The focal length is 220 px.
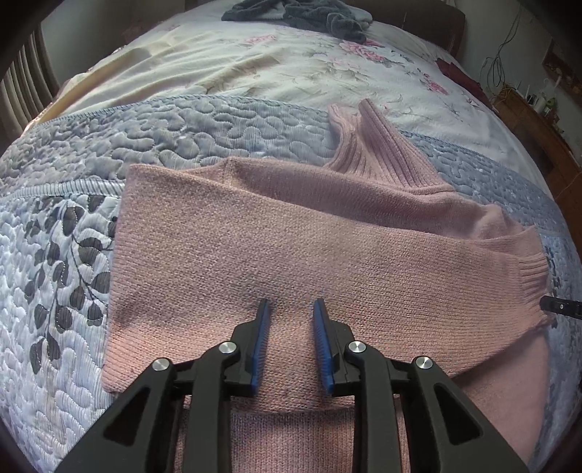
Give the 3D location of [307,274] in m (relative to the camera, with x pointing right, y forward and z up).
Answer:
(0.010, 0.136, -0.016)

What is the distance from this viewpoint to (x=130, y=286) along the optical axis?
10.5 centimetres

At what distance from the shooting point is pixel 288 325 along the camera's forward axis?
119mm

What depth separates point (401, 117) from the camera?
29.6 centimetres

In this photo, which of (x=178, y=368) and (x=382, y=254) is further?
(x=382, y=254)

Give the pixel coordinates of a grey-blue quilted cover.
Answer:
[54, 273]

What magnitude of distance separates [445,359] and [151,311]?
194mm

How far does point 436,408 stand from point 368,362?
3.1 centimetres

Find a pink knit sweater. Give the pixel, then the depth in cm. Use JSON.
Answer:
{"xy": [291, 247], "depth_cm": 14.1}

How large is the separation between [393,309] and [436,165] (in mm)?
241

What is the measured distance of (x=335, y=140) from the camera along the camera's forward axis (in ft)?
0.770

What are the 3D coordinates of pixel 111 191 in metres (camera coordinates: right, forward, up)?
(-0.156, 0.144, 0.049)

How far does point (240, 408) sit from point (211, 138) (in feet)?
0.744

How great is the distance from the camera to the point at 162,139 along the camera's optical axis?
0.178 meters

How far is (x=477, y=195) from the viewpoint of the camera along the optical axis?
237 mm

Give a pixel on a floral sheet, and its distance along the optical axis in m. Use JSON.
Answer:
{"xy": [254, 61], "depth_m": 0.281}

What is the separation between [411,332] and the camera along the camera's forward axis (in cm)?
12.7

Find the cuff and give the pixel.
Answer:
(527, 284)

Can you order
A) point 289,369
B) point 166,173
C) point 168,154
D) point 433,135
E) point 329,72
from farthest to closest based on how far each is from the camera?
point 329,72 → point 433,135 → point 168,154 → point 166,173 → point 289,369

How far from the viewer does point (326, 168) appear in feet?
0.634

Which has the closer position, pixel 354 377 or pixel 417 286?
pixel 354 377
